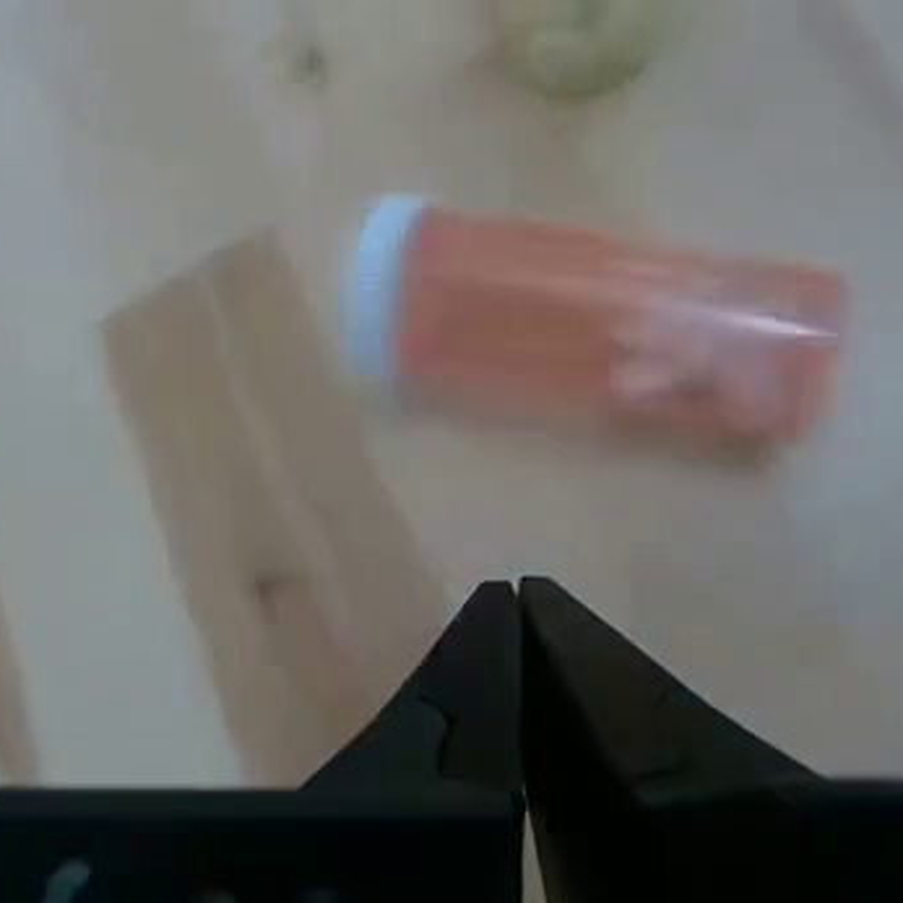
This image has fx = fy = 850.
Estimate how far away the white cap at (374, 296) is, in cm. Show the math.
Real size ≈ 3.0 cm
Opposite edges: (359, 376), (393, 197)
Size in pixels = √((393 - 359)² + (376 - 197)²) = 182 px
Depth = focal length × real size / size in pixels = 850 × 3.0 / 182 = 14.0 cm
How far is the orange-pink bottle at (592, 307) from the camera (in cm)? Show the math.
Real size ≈ 2.9 cm
Opposite edges: (572, 421), (606, 234)
Size in pixels = √((606 - 572)² + (421 - 234)²) = 190 px
Depth = focal length × real size / size in pixels = 850 × 2.9 / 190 = 13.0 cm
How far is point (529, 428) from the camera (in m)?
0.13
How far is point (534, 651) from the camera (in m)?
0.08
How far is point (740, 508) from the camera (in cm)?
12.2
